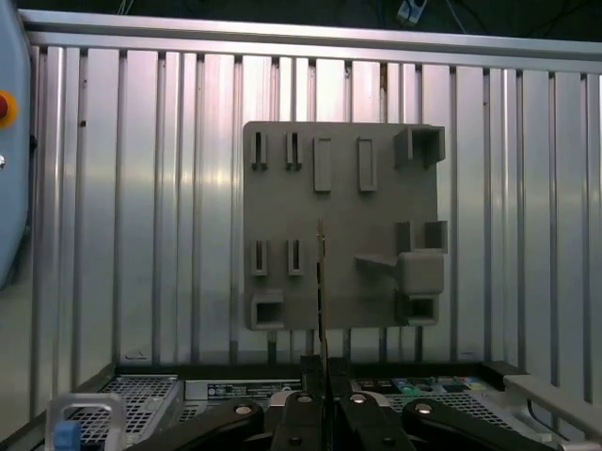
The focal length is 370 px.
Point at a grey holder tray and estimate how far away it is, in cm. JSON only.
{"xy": [360, 178], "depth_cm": 38.7}
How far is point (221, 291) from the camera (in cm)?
38.7
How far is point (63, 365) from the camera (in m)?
0.37
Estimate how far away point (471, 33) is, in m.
1.29
